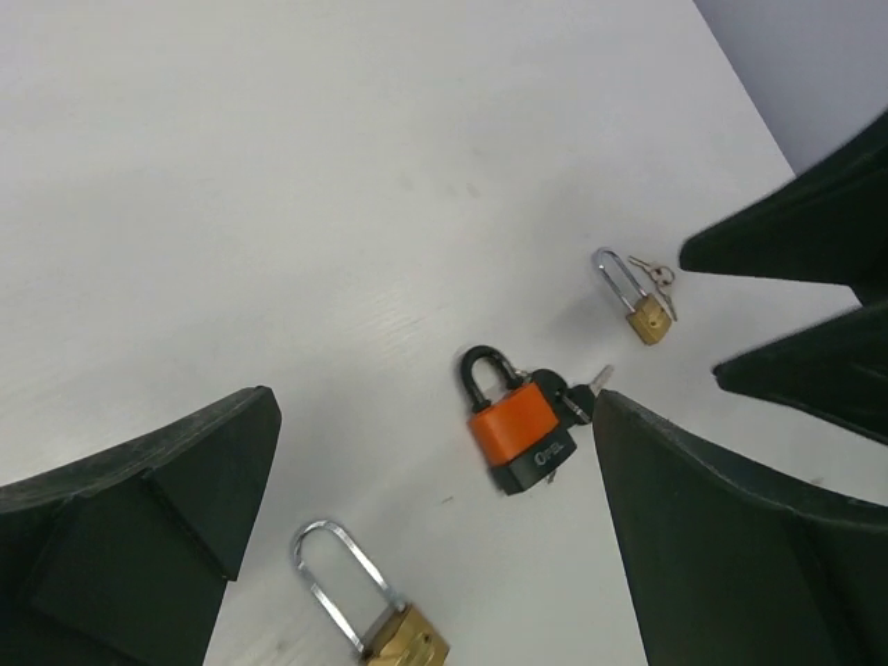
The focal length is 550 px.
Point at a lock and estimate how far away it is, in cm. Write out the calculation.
Position in the image: (522, 437)
Opposite edges: (469, 351), (544, 478)
Size in the image = sqrt((544 - 469)^2 + (478 - 351)^2) = 147 px
Actual size ≈ 7.2 cm
Depth = focal length * actual size / size in the image = 550 * 7.2 / 147 = 26.9 cm
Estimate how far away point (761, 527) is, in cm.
6.8
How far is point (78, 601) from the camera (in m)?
0.073
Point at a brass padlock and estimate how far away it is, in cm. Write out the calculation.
Position in the image: (403, 638)
Opposite edges: (339, 626), (386, 583)
Size in the image = sqrt((386 - 339)^2 + (626 - 583)^2) = 64 px
Actual size ≈ 2.5 cm
Depth = focal length * actual size / size in the image = 550 * 2.5 / 64 = 21.5 cm
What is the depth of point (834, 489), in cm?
44.6
